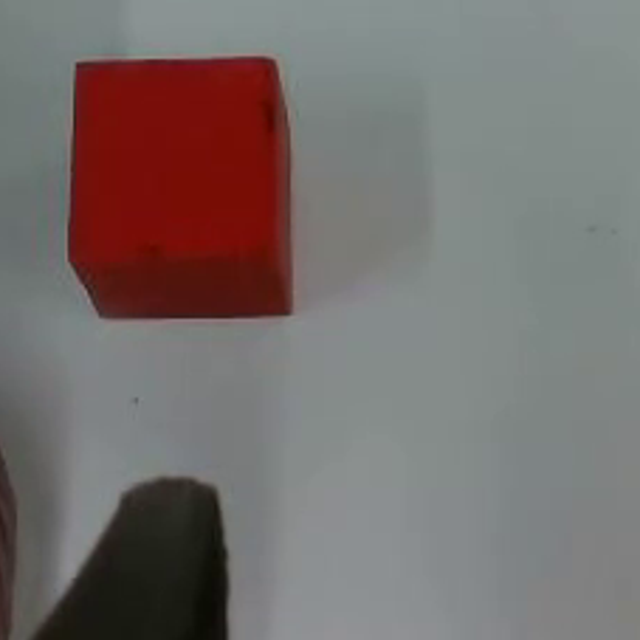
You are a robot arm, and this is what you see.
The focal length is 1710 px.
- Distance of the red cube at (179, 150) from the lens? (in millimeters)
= 395
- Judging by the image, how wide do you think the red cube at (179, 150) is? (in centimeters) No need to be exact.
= 5
